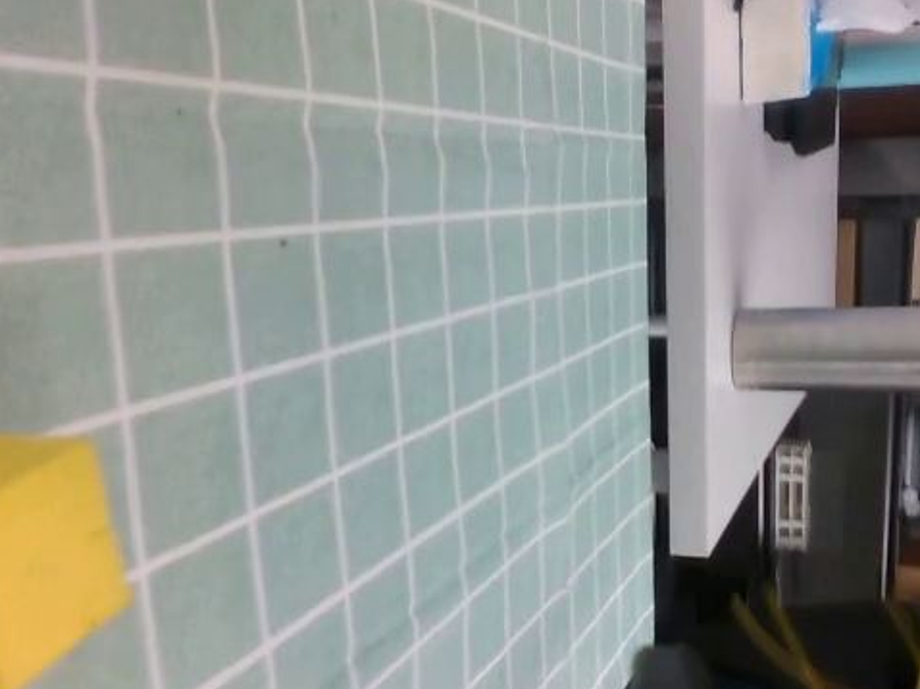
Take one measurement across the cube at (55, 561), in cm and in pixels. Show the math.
Real size ≈ 4.1 cm
Edges: (55, 437), (55, 663)
Apparent size = 663 − 437 = 226 px
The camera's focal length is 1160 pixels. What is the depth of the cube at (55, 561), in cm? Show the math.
Depth = focal length × real size ÷ apparent size = 1160 × 4.1 ÷ 226 = 21.0 cm
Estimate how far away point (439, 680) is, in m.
0.46
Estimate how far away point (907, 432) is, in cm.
240.4
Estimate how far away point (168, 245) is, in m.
0.29
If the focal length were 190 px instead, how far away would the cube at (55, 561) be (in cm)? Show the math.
Depth = focal length × real size ÷ apparent size = 190 × 4.1 ÷ 226 = 3.4 cm
